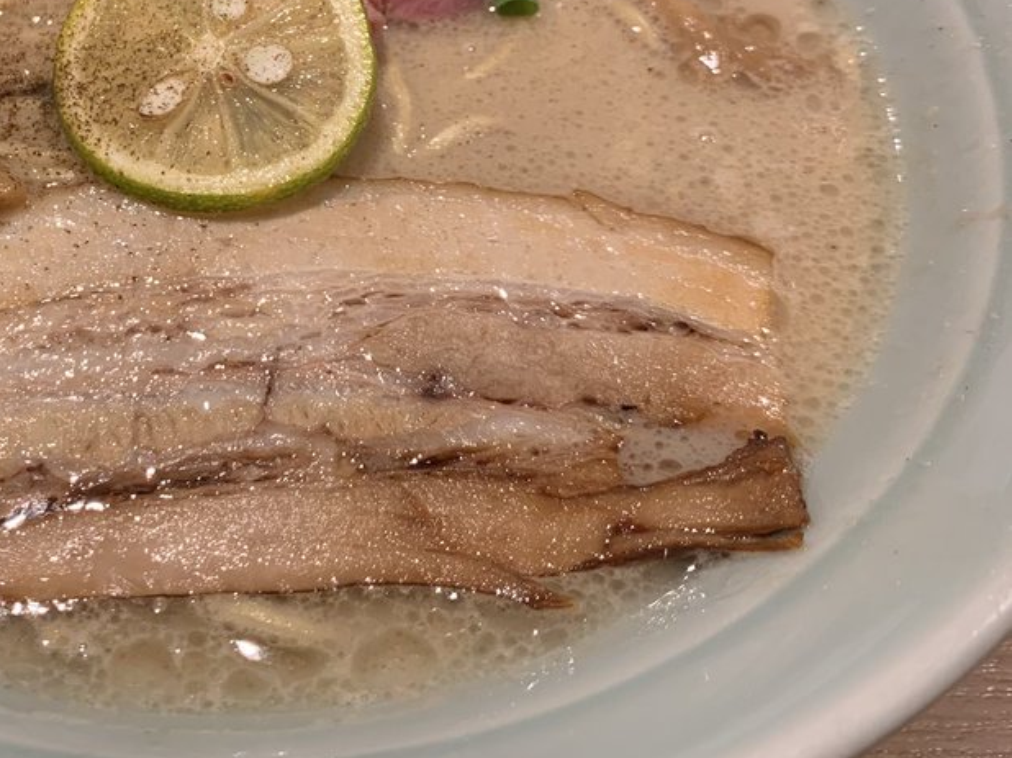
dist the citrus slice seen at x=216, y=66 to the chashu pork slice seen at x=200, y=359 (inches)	1.8
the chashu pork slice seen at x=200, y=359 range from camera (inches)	9.9
